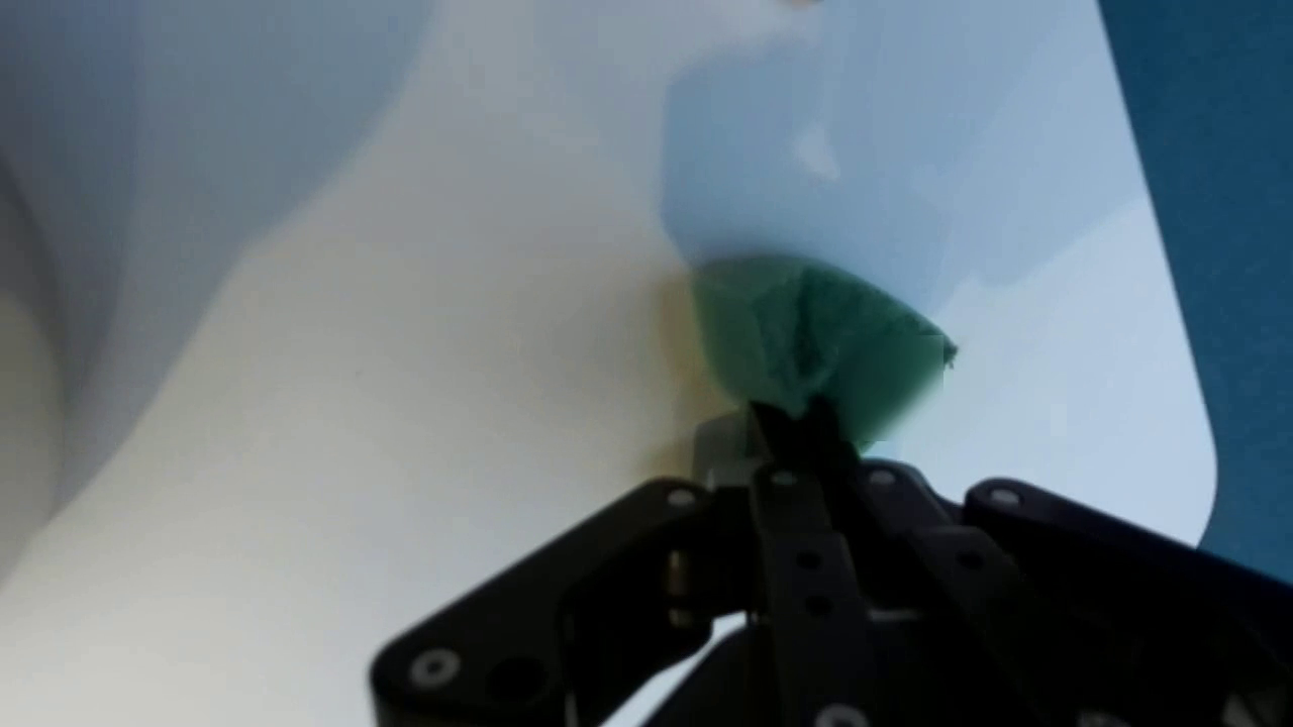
Please provide the camera-relative position of the sponge as an (x, y, z) triple in centimeters, using the convention x right, y down, z forward.
(4.7, -0.7, 15.8)

